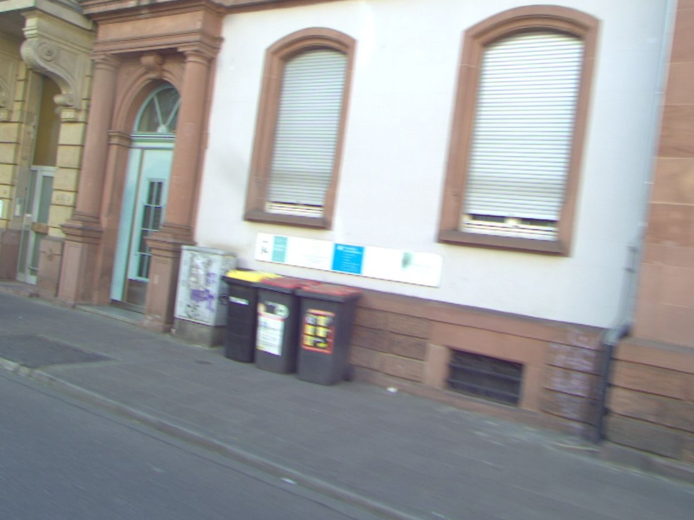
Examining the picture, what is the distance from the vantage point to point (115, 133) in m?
10.3

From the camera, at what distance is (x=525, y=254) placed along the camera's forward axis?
20.9 ft

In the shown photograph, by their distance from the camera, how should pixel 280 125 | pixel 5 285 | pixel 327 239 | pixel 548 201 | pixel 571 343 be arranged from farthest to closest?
pixel 5 285, pixel 280 125, pixel 327 239, pixel 548 201, pixel 571 343

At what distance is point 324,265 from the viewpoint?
7.85m

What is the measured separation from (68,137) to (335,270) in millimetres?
5984

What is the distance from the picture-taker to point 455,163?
691 cm

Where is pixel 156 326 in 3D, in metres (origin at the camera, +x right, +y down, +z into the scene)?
(-2.67, 0.92, 8.92)

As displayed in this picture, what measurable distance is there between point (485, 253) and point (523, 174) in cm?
93

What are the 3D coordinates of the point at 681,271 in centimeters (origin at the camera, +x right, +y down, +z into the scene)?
(284, 10, 508)

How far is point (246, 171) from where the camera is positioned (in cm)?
870

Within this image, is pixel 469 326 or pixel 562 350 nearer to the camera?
pixel 562 350

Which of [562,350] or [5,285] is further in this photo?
[5,285]

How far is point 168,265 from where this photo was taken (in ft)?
29.5

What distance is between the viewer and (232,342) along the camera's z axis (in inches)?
303

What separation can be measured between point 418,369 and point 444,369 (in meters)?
0.29

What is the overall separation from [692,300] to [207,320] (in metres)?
5.77

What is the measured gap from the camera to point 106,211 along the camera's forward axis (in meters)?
10.4

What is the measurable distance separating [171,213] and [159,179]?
1.32 meters

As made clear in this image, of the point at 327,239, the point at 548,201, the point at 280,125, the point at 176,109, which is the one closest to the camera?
the point at 548,201

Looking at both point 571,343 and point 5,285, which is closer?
point 571,343

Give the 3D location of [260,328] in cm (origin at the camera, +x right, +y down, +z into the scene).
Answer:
(-100, 78, 733)

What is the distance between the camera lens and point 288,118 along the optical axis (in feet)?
28.2

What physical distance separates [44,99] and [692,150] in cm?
1129
